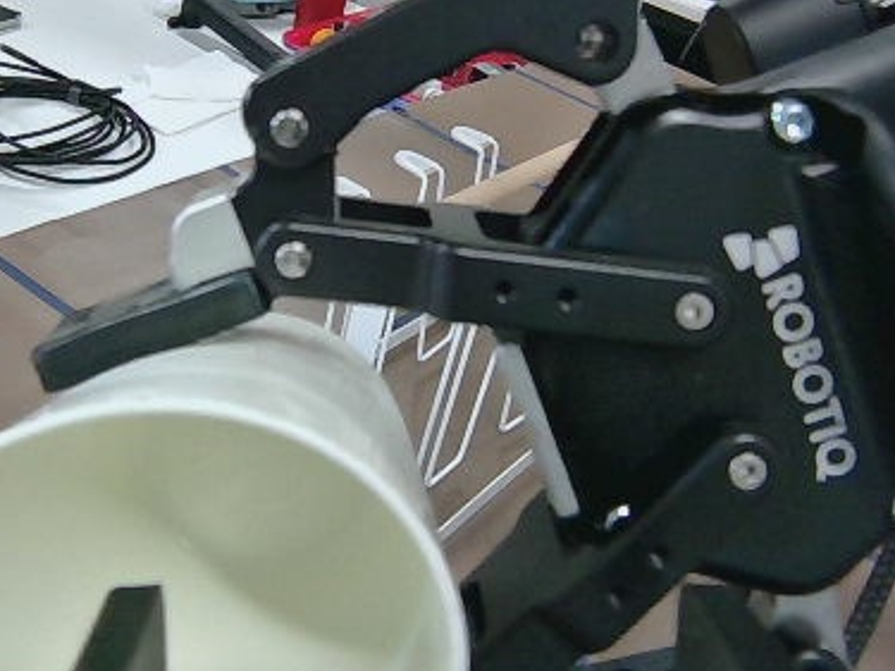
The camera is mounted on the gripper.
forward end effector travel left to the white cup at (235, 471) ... 29 mm
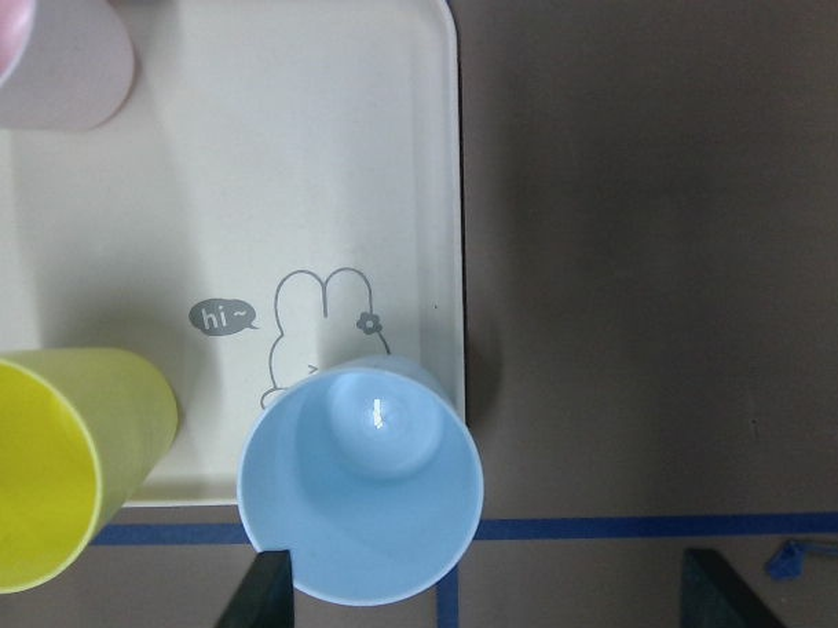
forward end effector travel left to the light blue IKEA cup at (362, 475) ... 85 mm
